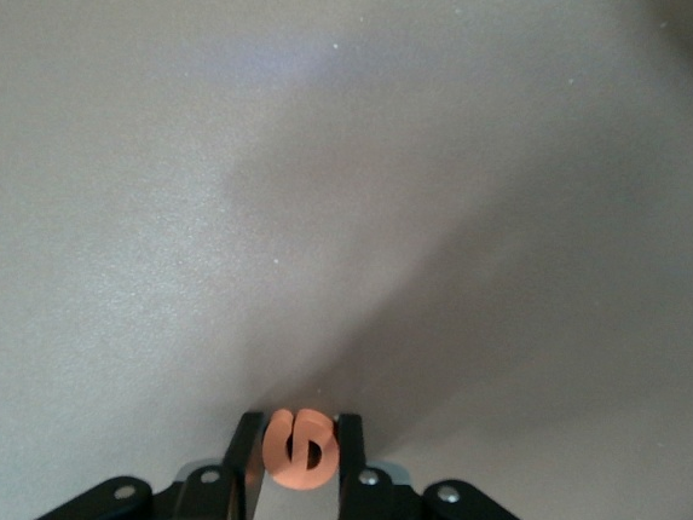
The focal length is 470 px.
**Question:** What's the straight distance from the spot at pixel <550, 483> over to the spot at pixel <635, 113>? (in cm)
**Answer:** 12.2 centimeters

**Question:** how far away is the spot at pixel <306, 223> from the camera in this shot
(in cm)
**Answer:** 14.6 centimeters

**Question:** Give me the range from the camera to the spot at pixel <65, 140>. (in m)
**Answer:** 0.143 meters

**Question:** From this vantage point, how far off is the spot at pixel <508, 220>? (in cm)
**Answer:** 14.6 centimeters

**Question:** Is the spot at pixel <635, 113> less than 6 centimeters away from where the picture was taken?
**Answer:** No

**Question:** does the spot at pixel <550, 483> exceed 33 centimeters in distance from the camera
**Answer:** No

